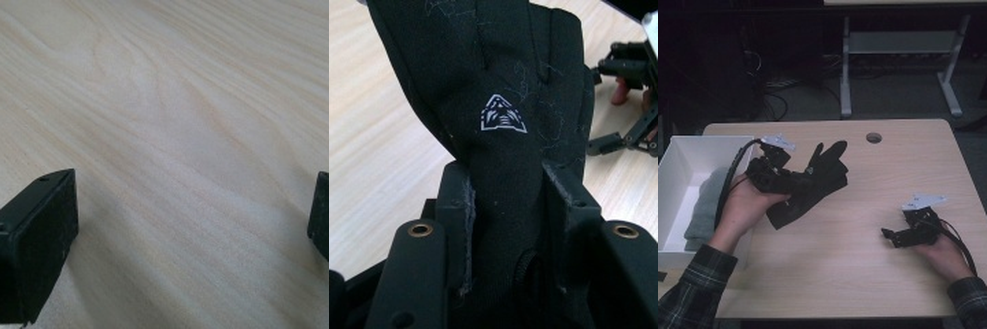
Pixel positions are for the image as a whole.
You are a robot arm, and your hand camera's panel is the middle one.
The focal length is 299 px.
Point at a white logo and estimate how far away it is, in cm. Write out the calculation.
Pixel: (503, 115)
Edge pixels: (481, 112), (519, 114)
Size in the image = sqrt((519 - 481)^2 + (114 - 112)^2) = 38 px
Actual size: about 1.2 cm
Distance = focal length * actual size / size in the image = 299 * 1.2 / 38 = 9.4 cm
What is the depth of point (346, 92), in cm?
31.4
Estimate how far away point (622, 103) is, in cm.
36.4
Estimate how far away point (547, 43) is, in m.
0.12
